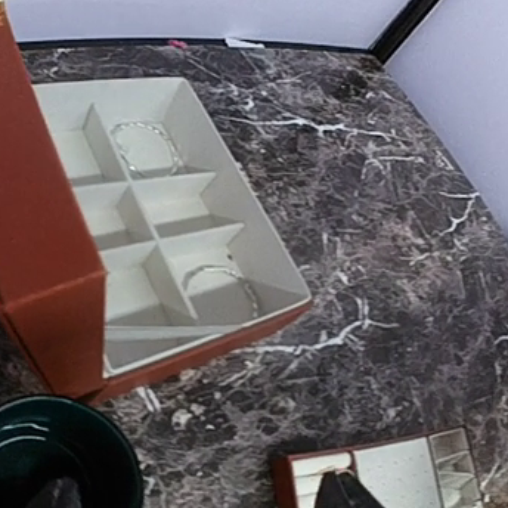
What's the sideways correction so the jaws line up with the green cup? 0.095 m to the left
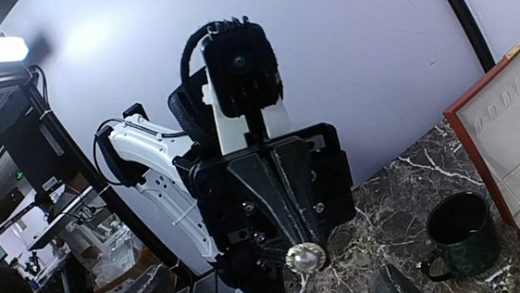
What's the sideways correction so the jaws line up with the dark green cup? 0.266 m to the right
